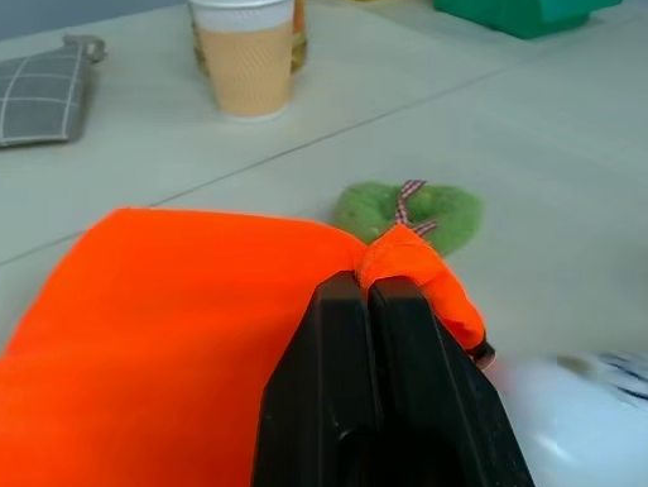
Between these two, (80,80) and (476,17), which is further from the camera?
(476,17)

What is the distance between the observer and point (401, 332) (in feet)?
0.230

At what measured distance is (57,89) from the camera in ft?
1.187

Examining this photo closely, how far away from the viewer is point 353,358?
67 mm

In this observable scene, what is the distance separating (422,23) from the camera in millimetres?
565

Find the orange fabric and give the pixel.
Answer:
(163,325)

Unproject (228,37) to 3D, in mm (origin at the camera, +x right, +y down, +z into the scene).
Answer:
(-64, -138, 333)

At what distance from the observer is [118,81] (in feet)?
1.435

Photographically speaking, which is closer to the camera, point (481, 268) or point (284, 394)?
point (284, 394)

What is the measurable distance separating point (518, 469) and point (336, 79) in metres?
0.415

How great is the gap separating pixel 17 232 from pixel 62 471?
0.169m

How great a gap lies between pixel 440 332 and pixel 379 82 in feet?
1.277

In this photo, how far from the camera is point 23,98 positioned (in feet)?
1.145

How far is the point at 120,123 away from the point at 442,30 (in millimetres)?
359

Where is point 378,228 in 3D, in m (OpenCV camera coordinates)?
(0.026, -0.007, 0.244)

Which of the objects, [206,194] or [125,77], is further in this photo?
[125,77]

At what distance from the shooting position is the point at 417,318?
2.84 inches

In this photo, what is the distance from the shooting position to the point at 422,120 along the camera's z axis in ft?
1.224
